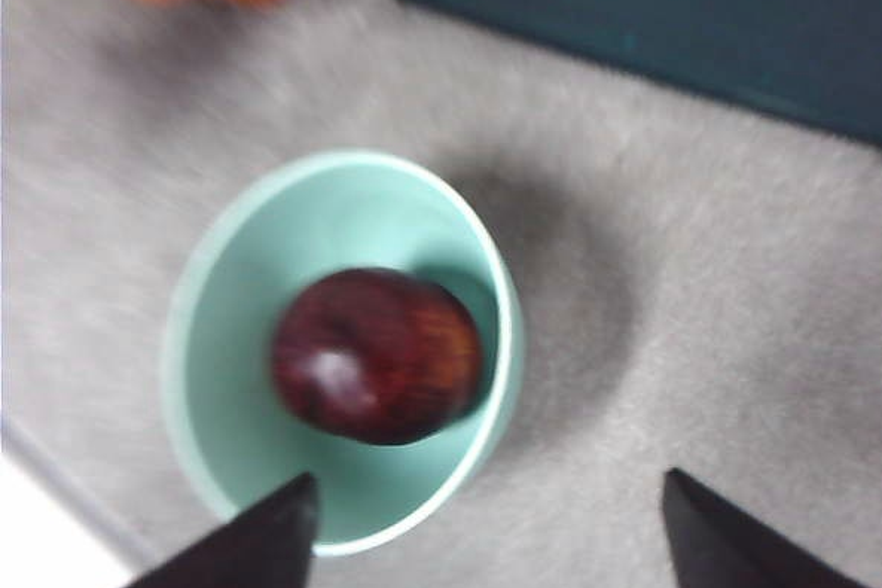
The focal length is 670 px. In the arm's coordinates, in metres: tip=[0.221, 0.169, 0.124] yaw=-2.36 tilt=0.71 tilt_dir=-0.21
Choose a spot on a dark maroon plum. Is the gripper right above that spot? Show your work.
Dark maroon plum: pixel (375, 347)
Spot straight below the gripper: (626, 484)
Gap right in the image: about -0.060 m
Gap up in the image: about 0.039 m
Image right, in the arm's axes = (cos(yaw), sin(yaw)) = (cos(-2.36), sin(-2.36)) = (-0.710, -0.704)
Image up, in the arm's axes = (-sin(yaw), cos(yaw)) = (0.704, -0.710)
Move = gap right * image right + gap up * image up = -0.060 * (-0.710, -0.704) + 0.039 * (0.704, -0.710) = (0.070, 0.015) m
Goal = tip + move = (0.221, 0.169) + (0.070, 0.015) = (0.291, 0.184) m
Length of the move = sqrt(0.070^2 + 0.015^2) = 0.072 m
Lined up (within 0.02 m)? 0.072 >= 0.02, so no
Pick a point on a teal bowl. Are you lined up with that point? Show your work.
Teal bowl: pixel (335, 210)
Spot straight below the gripper: (626, 484)
Gap right in the image: about -0.083 m
Gap up in the image: about 0.088 m
Image right, in the arm's axes = (cos(yaw), sin(yaw)) = (cos(-2.36), sin(-2.36)) = (-0.710, -0.704)
Image up, in the arm's axes = (-sin(yaw), cos(yaw)) = (0.704, -0.710)
Move = gap right * image right + gap up * image up = -0.083 * (-0.710, -0.704) + 0.088 * (0.704, -0.710) = (0.121, -0.004) m
Goal = tip + move = (0.221, 0.169) + (0.121, -0.004) = (0.342, 0.165) m
Length of the move = sqrt(0.121^2 + (-0.004)^2) = 0.121 m
Lined up (within 0.02 m)? 0.121 >= 0.02, so no
